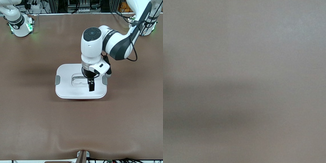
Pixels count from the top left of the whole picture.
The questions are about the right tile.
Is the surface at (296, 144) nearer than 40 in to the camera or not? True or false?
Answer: true
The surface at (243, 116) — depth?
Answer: 25.9 in
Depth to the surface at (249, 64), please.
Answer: 25.0 in
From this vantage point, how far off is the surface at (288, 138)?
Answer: 25.8 in
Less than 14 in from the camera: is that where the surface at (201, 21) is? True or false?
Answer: false
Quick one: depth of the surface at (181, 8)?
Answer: 24.9 in
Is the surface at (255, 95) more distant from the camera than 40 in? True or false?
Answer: false
